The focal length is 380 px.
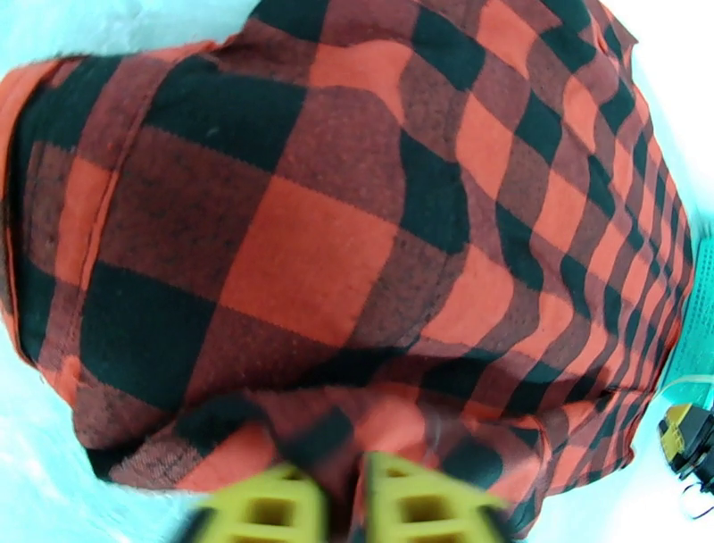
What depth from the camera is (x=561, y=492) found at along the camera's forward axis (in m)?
0.286

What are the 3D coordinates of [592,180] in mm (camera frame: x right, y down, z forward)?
(166, -67, 205)

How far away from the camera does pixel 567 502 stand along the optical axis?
33.9 cm

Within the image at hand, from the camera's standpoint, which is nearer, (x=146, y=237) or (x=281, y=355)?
(x=146, y=237)

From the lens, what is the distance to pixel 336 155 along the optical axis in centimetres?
10.2

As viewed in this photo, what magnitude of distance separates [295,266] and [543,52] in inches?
7.74

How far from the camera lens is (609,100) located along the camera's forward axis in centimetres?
19.4

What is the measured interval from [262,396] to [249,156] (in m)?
0.065

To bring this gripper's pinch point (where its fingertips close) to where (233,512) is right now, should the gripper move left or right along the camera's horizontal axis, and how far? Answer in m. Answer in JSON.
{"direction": "left", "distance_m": 0.025}

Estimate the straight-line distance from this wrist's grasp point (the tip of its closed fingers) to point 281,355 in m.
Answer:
0.040

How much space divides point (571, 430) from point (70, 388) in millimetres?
332

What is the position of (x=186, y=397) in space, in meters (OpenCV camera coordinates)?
(-0.049, 0.036, 0.102)

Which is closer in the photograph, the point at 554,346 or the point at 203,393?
the point at 203,393

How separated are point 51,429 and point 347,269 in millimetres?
145

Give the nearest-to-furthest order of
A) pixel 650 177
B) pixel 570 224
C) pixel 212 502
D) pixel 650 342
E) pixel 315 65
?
1. pixel 212 502
2. pixel 315 65
3. pixel 570 224
4. pixel 650 177
5. pixel 650 342

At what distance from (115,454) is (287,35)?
0.158 m

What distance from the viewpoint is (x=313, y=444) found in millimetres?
86

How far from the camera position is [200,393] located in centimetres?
10.4

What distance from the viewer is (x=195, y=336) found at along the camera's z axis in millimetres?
100

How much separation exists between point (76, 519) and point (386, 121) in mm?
233

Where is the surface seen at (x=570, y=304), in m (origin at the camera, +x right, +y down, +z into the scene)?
(0.141, 0.016, 0.205)

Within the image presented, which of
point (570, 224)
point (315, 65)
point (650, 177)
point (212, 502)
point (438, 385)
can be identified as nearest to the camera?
point (212, 502)

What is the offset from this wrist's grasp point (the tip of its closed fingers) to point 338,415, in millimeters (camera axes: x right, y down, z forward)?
(-5, -11, 7)

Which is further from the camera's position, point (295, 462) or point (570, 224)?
point (570, 224)

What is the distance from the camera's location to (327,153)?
10.0 cm

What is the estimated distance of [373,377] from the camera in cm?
14.5

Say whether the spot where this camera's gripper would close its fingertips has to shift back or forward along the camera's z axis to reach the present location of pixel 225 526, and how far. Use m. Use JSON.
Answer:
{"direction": "back", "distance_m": 0.035}
